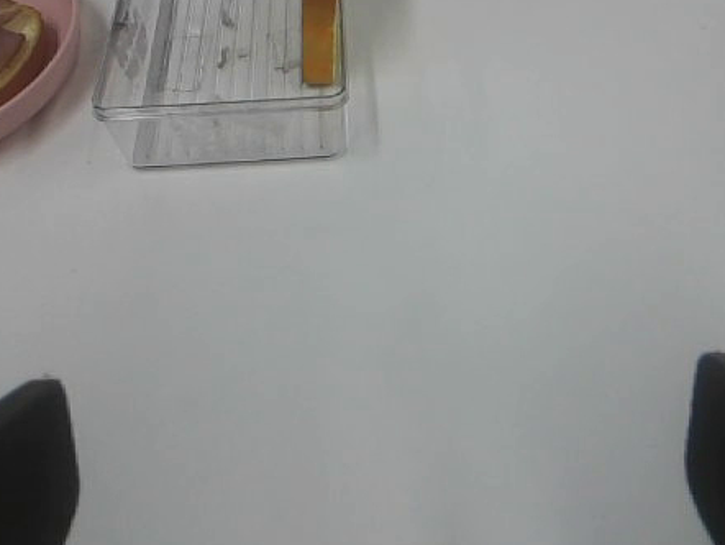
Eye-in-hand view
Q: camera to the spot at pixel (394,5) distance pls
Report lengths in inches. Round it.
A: It's about 21 in away.
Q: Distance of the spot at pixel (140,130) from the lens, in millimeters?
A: I'd say 429 mm.
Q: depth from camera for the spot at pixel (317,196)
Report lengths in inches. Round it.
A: Around 17 in.
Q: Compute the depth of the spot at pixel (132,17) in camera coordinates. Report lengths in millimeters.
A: Around 479 mm.
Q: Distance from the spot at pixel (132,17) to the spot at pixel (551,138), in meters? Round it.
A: Roughly 0.26 m.
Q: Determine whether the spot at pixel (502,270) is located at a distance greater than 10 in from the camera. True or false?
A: true
